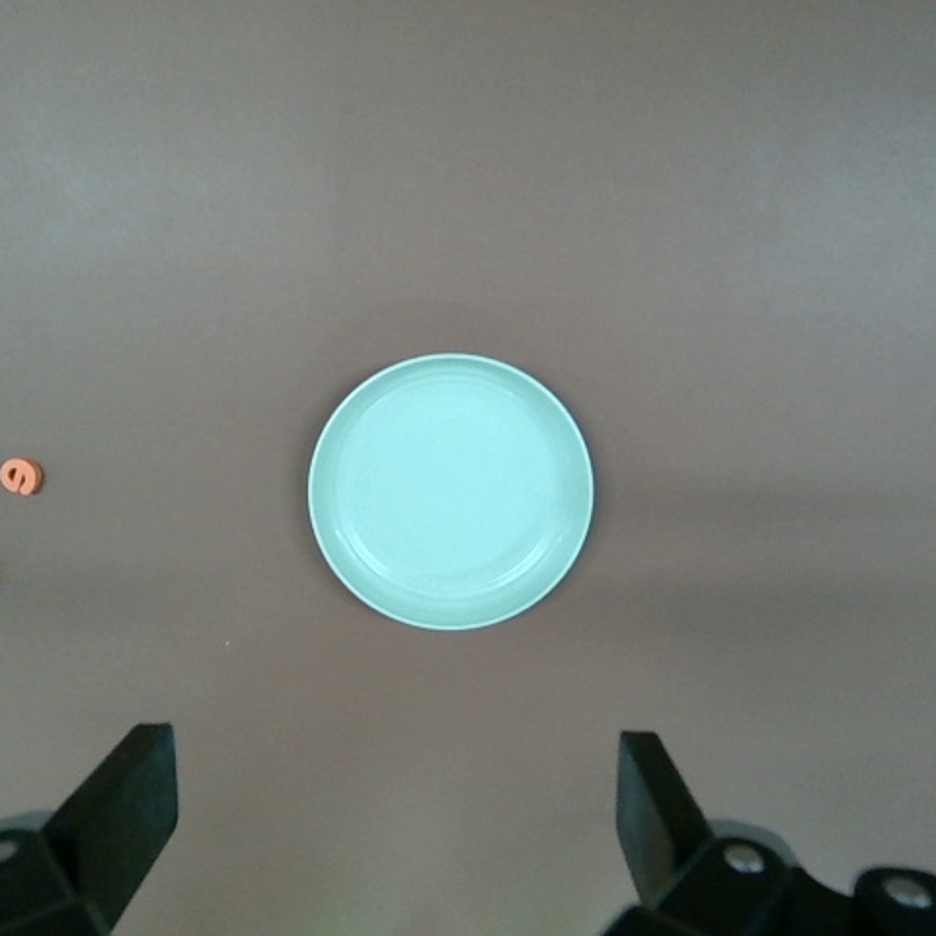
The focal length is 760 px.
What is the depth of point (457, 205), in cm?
51.0
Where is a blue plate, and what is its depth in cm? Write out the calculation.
Pixel: (451, 468)
Endpoints: (309, 492), (591, 492)
Apparent span = 591 − 309 = 282 px
Actual span ≈ 19.8 cm
Distance = focal length × actual span / apparent span = 760 × 19.8 / 282 = 53.4 cm
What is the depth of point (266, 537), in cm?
55.8
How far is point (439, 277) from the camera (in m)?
0.52
